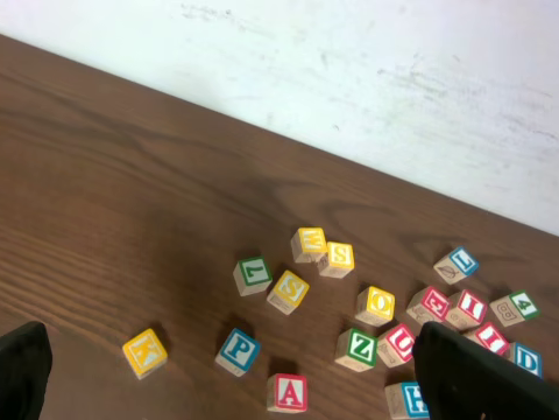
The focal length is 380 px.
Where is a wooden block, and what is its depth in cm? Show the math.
Position in the image: (288, 293)
Edges: (277, 308), (299, 278)
Size in the image = sqrt((299 - 277)^2 + (308 - 278)^2) = 37 px
Actual size ≈ 4.0 cm
Distance = focal length * actual size / size in the image = 380 * 4.0 / 37 = 41.1 cm
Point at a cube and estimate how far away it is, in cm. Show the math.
Position in the image: (252, 273)
Edges: (235, 281), (268, 270)
Size in the image = sqrt((268 - 235)^2 + (281 - 270)^2) = 35 px
Actual size ≈ 3.7 cm
Distance = focal length * actual size / size in the image = 380 * 3.7 / 35 = 40.2 cm
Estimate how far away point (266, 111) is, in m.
0.529
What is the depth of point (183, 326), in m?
0.386
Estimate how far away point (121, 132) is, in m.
0.502
